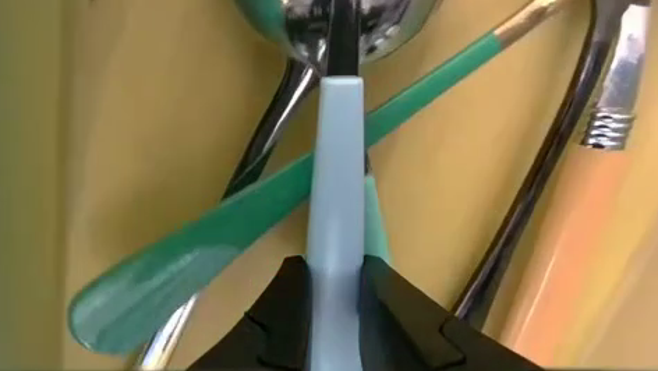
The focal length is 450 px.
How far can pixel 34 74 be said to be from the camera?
0.290 ft

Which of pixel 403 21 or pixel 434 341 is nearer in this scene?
pixel 434 341

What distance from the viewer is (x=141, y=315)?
95 millimetres

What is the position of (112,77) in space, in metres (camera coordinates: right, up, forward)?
(-0.045, 0.022, 0.090)

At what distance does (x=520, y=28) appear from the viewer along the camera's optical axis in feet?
0.348

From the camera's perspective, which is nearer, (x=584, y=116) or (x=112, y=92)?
(x=112, y=92)

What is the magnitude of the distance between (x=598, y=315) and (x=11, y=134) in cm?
17.6

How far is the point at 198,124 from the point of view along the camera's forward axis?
3.95 inches

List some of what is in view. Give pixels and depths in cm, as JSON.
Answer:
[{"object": "pale-blue utensil handle", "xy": [336, 221], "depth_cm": 9.6}]

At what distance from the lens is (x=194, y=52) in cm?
9.4

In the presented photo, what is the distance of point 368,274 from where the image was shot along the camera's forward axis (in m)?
0.094

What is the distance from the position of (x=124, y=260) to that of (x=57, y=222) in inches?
0.86

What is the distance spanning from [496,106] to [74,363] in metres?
0.130

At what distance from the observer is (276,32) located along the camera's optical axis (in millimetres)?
88

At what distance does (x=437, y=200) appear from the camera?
0.122 m

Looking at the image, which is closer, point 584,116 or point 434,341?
point 434,341

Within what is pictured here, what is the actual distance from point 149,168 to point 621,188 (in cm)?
12.7

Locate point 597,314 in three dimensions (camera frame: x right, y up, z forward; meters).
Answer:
(0.087, -0.042, 0.152)
